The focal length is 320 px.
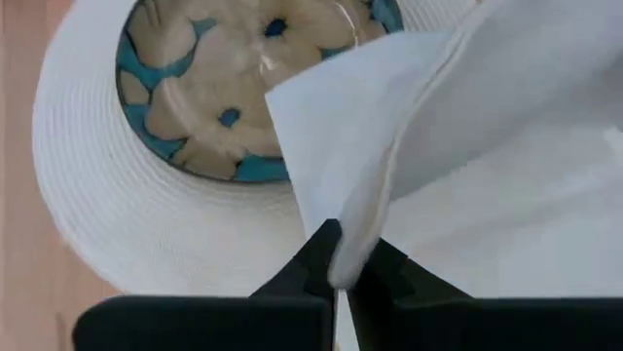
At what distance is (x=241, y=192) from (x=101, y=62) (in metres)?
0.177

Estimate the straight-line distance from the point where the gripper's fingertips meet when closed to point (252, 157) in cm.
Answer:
13.3

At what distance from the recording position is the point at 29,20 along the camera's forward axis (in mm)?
291

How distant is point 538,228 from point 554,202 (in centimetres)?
2.1

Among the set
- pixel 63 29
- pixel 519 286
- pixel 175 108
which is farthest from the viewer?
pixel 63 29

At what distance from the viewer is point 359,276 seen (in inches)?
3.10

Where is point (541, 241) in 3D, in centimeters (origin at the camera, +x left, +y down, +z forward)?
(-15.4, 4.3, 21.2)

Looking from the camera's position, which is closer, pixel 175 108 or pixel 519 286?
pixel 519 286

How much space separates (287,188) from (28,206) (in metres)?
0.204

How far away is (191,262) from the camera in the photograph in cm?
21.9

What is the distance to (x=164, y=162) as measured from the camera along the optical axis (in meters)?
0.241

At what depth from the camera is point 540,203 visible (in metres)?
0.216

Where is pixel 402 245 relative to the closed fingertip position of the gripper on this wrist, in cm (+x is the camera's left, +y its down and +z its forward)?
(-5.0, 2.7, 10.6)

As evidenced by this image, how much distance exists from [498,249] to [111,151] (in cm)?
29.6

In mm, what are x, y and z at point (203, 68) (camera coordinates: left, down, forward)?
(88, -88, 252)

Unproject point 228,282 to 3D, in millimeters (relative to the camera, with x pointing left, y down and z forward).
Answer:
(58, 71, 214)

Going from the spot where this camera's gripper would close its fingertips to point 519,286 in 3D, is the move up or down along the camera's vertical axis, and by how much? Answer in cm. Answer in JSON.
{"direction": "down", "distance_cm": 5.3}

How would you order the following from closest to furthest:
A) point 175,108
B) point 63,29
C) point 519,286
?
point 519,286 → point 175,108 → point 63,29

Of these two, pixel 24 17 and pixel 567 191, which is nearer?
pixel 567 191

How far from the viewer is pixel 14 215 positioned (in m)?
0.241

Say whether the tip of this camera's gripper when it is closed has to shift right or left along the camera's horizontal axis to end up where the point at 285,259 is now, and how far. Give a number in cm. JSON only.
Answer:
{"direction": "left", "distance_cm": 2.9}

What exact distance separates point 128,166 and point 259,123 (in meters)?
0.109

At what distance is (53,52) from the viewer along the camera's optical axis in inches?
10.93

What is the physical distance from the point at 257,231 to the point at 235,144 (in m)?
0.065

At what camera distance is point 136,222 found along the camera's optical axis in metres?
0.230

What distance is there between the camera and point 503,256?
211 millimetres

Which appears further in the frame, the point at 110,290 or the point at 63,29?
the point at 63,29
